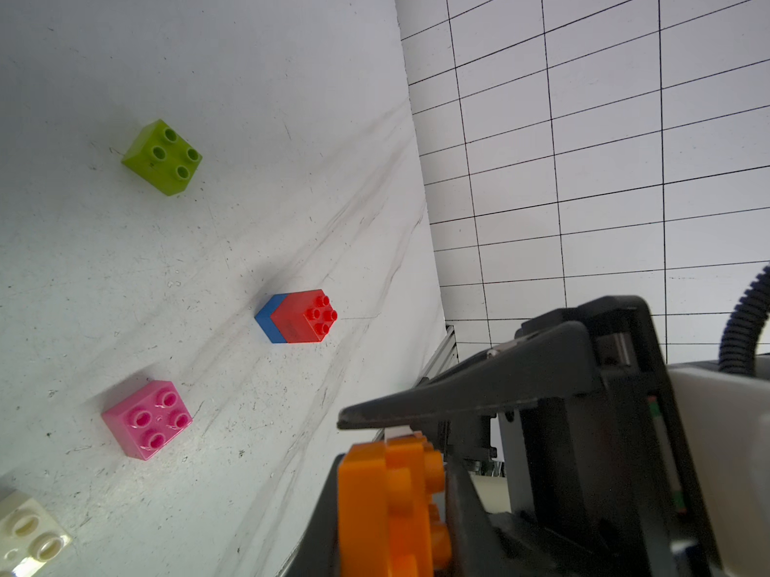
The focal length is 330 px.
Prompt: you're the gripper. is the lego located at 151,417 less than 0.3 meters from your fingertips?
Response: yes

